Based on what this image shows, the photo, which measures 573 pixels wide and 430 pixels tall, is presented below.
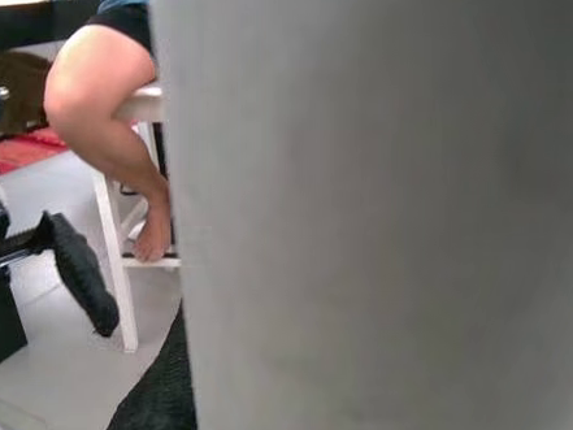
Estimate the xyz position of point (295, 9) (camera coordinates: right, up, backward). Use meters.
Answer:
(0.001, 0.017, -0.044)

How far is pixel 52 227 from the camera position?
11.17 inches

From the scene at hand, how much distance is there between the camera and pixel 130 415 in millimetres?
68

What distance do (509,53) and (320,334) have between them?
1.14 inches

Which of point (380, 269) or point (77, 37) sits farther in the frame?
point (77, 37)

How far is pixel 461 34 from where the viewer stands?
0.133ft

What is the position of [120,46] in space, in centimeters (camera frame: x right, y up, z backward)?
(-31.4, 31.7, -101.0)

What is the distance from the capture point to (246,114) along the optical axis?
48 mm

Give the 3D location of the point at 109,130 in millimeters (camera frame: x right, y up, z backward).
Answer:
(-334, 158, -1005)

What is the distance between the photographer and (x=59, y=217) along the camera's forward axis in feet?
0.946

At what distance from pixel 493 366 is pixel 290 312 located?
0.020 metres

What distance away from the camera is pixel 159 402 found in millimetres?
67

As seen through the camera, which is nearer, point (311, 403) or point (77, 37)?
point (311, 403)

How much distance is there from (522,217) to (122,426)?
0.054m

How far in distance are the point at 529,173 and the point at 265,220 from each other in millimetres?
23

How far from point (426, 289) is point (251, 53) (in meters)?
0.026

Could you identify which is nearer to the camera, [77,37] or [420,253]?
[420,253]

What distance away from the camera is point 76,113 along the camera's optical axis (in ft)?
3.155

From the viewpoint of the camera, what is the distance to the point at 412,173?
44 mm

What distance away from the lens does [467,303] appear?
1.81 inches
